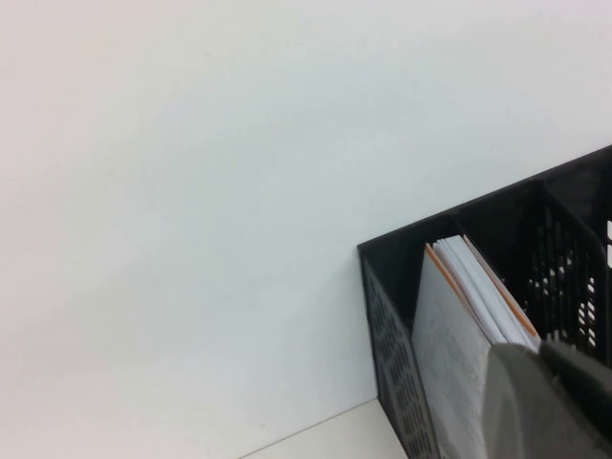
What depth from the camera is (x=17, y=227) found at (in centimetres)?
37.0

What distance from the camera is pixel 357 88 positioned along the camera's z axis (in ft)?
1.285

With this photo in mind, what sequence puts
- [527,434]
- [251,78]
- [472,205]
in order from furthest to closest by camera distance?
[472,205], [251,78], [527,434]

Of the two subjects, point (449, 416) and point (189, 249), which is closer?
point (189, 249)

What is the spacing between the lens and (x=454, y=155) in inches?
18.40

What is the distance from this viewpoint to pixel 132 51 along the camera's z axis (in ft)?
1.062

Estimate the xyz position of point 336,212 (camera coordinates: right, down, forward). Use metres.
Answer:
(0.027, -0.020, 0.461)

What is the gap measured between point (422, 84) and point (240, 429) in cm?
40.7

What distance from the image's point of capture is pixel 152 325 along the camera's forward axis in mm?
470

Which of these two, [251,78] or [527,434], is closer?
[527,434]

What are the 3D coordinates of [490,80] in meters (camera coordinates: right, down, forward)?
(0.139, -0.116, 0.431)

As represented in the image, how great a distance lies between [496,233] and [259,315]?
234 mm

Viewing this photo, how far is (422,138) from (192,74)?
0.186 metres

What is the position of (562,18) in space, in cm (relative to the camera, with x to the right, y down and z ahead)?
(18.7, -15.8, 41.8)

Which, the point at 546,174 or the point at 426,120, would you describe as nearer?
the point at 426,120

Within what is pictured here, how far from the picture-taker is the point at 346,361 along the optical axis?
24.02 inches

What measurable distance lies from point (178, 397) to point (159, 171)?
10.02 inches

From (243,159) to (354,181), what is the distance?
95 mm

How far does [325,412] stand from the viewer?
0.662 m

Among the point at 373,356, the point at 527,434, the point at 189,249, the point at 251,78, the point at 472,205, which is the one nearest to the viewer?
the point at 527,434

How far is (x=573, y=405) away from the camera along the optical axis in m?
0.084

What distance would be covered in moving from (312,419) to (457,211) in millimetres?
304

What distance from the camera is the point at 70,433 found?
519 millimetres
